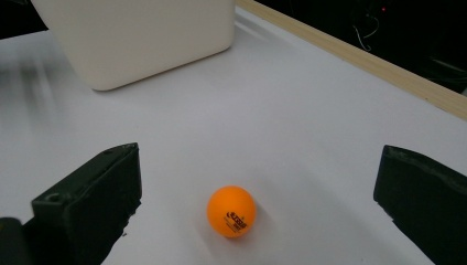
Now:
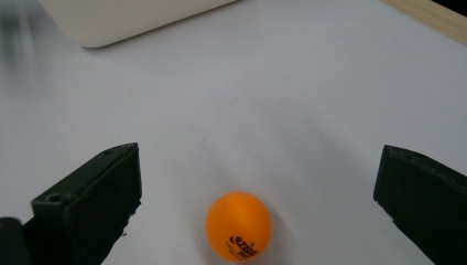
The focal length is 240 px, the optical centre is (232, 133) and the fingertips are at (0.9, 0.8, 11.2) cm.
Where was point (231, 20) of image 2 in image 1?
[215, 67]
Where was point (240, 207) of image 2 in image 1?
[233, 193]
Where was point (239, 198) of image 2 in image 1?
[232, 188]
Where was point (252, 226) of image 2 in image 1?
[242, 206]
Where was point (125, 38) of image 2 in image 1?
[130, 82]
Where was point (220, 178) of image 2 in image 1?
[215, 183]
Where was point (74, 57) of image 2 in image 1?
[86, 99]
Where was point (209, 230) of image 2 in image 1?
[210, 213]
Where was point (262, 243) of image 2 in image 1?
[250, 219]
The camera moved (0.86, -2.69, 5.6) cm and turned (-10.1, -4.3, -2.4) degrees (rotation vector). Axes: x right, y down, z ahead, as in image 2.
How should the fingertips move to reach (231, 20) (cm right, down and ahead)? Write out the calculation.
Match in image 1: (215, 67)
Lens distortion: small
Corrected for the turn = (215, 67) rotated by (10.1, 4.3, 2.4) degrees = (236, 19)
Parallax in x = 236 - 231 = 5 px, too small to triangulate
Estimated depth: about 29.0 cm
Right of the camera = (x - centre x) * depth / focal length = (231 - 232) * 29.0 / 240 = -0.1 cm
Down from the camera = (y - centre y) * depth / focal length = (20 - 133) * 29.0 / 240 = -13.7 cm
Offset = (right, down, depth) - fingertips = (-0.1, -13.7, 29.0) - (0.9, 0.8, 11.2) = (-1.0, -14.5, 17.8) cm
Would the fingertips close on that exact spot? no
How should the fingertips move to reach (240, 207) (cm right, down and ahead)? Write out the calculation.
Match in image 1: (233, 193)
Lens distortion: small
Corrected for the turn = (233, 193) rotated by (10.1, 4.3, 2.4) degrees = (249, 150)
Parallax in y = 150 - 207 = -57 px
Pixels from centre = 150 - 133 = 17 px
Depth = (focal length * move down - pixels from centre * move ahead) / parallax = (240 * (-2.69) - 17 * 5.6) / (-57) = (-645.6 - 95.2) / (-57) = -740.8 / (-57) = 13.0 cm
Right of the camera = (x - centre x) * depth / focal length = (240 - 232) * 13.0 / 240 = 0.4 cm
Down from the camera = (y - centre y) * depth / focal length = (207 - 133) * 13.0 / 240 = 4.0 cm
Offset = (right, down, depth) - fingertips = (0.4, 4.0, 13.0) - (0.9, 0.8, 11.2) = (-0.5, 3.2, 1.8) cm
Would the fingertips close on that exact spot? no
